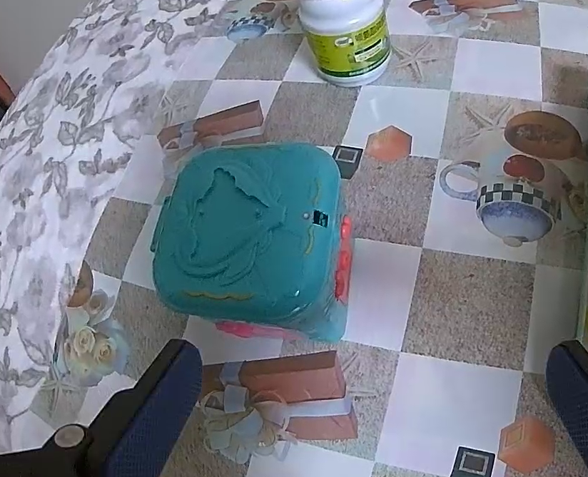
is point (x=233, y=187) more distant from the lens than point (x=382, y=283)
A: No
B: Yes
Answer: A
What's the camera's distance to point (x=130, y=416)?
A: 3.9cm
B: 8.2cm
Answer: B
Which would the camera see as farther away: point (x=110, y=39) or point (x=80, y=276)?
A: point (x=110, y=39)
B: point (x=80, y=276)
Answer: A
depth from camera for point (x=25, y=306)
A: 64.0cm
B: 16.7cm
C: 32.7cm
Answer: C
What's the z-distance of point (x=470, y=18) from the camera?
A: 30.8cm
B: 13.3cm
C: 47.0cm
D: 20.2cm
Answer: A
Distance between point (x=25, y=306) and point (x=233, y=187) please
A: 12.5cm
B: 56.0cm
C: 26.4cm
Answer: C
